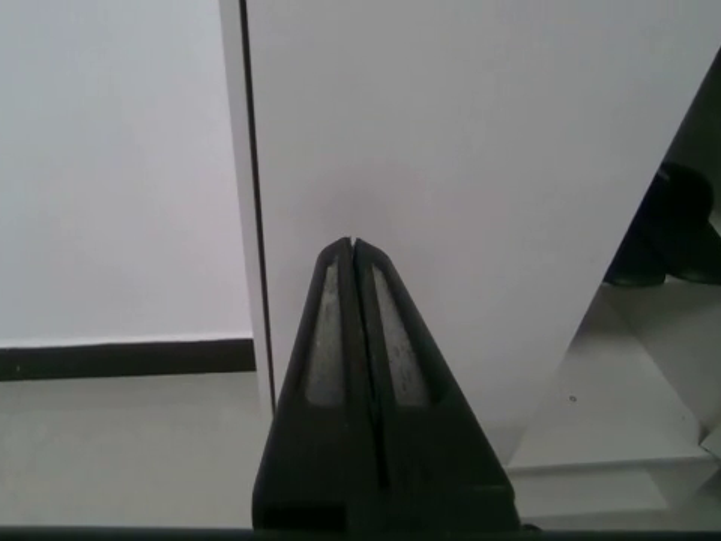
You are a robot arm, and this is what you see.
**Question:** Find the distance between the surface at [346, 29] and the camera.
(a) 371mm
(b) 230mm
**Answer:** (b)

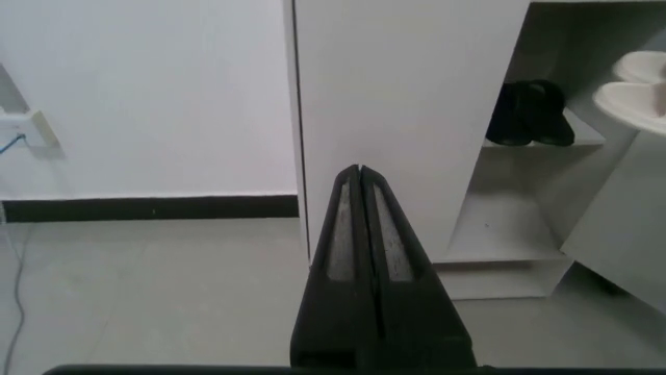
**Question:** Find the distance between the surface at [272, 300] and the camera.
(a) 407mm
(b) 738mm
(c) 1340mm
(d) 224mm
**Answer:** (b)

